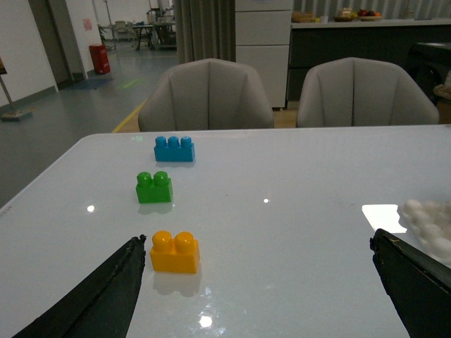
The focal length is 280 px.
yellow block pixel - (174, 253)
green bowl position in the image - Green bowl not found
